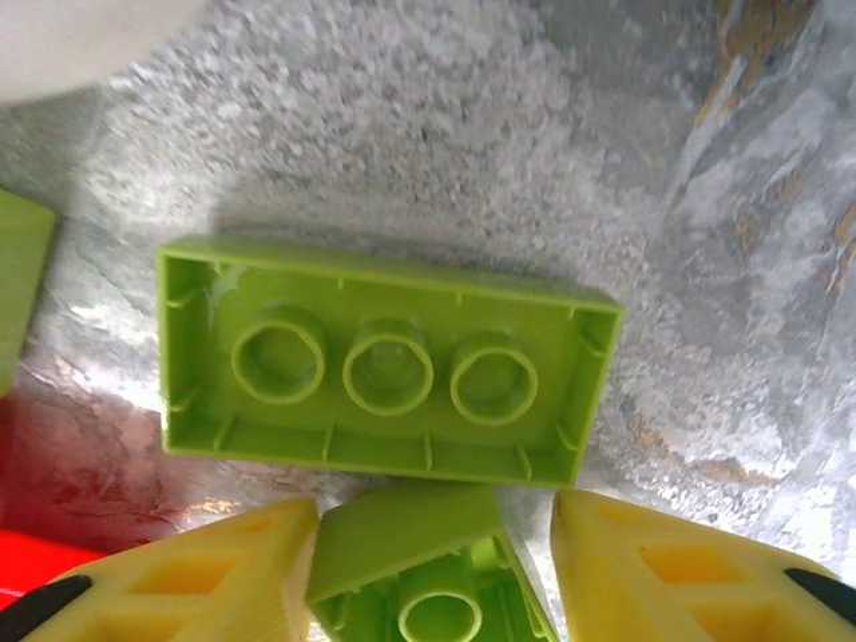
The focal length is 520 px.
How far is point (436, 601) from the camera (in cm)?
8.5
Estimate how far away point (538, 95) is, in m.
0.076
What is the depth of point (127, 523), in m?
0.098
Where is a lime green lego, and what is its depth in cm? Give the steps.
Position in the image: (308, 357)
Opposite edges: (162, 341), (600, 385)
Size in pixels = sqrt((600 - 162)**2 + (385 - 341)**2) = 440 px
Actual size ~ 6.3 cm
Distance = focal length * actual size / size in pixels = 520 * 6.3 / 440 = 7.4 cm
